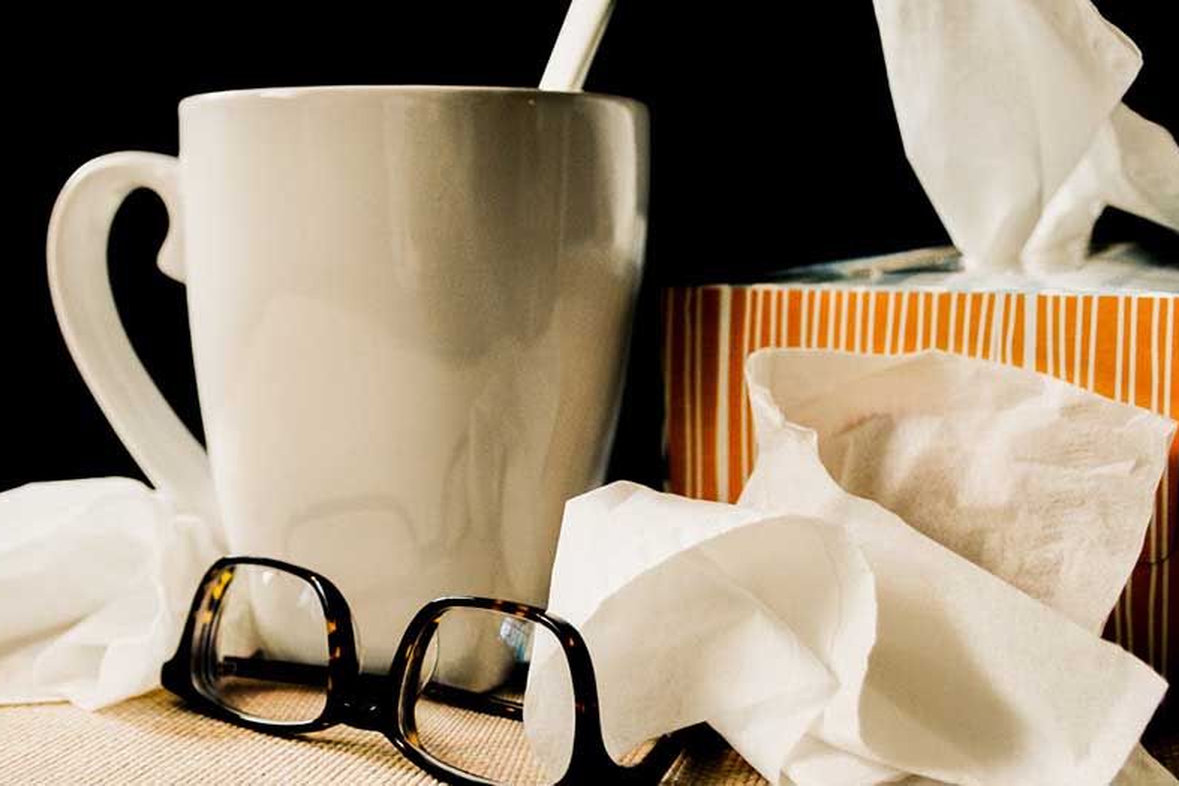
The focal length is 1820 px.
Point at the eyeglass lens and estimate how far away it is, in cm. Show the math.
Position in the image: (267, 647)
Edges: (250, 566), (280, 722)
Span in the image = sqrt((280 - 250)**2 + (722 - 566)**2) = 159 px
True span ~ 3.4 cm
Depth = focal length * true span / span in the image = 1820 * 3.4 / 159 = 38.9 cm
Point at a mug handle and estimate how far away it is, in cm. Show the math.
Position in the image: (107, 331)
Edges: (89, 162), (179, 506)
Span in the image = sqrt((179 - 89)**2 + (506 - 162)**2) = 356 px
True span ~ 7.9 cm
Depth = focal length * true span / span in the image = 1820 * 7.9 / 356 = 40.4 cm
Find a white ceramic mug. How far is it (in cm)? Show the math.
Position in the image: (381, 324)
Edges: (53, 297), (623, 345)
Span in the image = sqrt((623 - 53)**2 + (345 - 297)**2) = 572 px
True span ~ 11.5 cm
Depth = focal length * true span / span in the image = 1820 * 11.5 / 572 = 36.6 cm
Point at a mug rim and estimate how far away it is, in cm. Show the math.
Position in the image: (397, 92)
Edges: (186, 96), (641, 102)
Span in the image = sqrt((641 - 186)**2 + (102 - 96)**2) = 455 px
True span ~ 8.8 cm
Depth = focal length * true span / span in the image = 1820 * 8.8 / 455 = 35.2 cm
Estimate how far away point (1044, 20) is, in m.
0.353
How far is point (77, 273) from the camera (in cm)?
39.9
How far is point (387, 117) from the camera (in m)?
0.350
